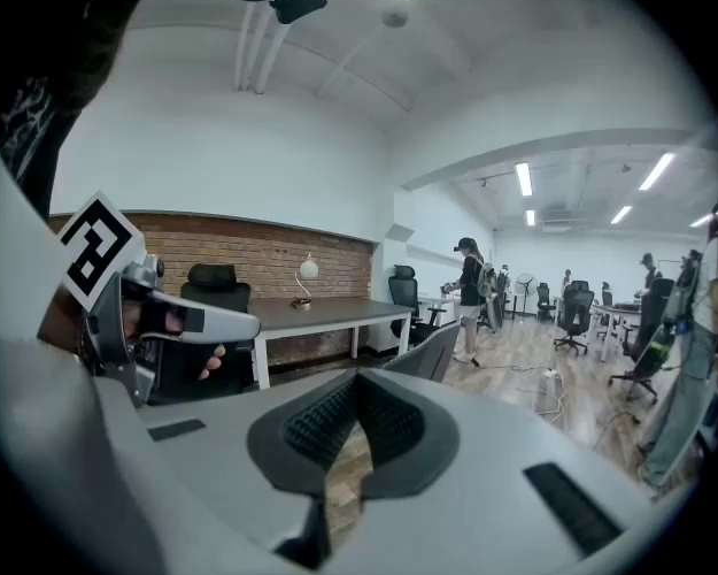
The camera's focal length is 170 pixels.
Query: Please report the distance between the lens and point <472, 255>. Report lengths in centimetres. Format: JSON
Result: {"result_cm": 179.4}
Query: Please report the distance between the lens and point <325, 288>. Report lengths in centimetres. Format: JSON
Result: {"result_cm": 174.8}
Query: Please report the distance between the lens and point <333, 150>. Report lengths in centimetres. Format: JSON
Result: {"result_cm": 149.8}
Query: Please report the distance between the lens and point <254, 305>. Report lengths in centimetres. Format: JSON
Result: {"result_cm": 112.1}
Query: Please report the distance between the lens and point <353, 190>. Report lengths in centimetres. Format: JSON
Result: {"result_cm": 168.9}
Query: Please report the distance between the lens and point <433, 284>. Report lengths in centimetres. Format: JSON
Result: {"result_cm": 296.8}
